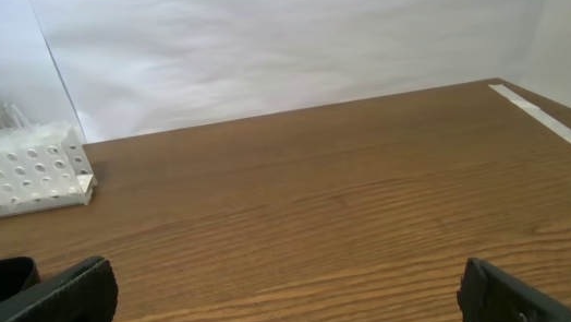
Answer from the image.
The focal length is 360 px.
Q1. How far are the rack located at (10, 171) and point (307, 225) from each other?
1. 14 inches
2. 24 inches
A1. 1. 14 inches

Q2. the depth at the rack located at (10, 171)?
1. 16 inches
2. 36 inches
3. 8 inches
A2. 1. 16 inches

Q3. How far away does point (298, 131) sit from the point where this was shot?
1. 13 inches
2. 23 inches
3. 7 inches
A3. 2. 23 inches

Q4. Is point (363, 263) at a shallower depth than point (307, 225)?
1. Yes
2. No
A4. 1. Yes

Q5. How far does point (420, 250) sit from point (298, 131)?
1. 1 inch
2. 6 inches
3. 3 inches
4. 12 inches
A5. 4. 12 inches

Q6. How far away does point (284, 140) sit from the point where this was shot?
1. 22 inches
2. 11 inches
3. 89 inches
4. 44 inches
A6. 1. 22 inches

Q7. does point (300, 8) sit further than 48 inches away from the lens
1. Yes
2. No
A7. 2. No

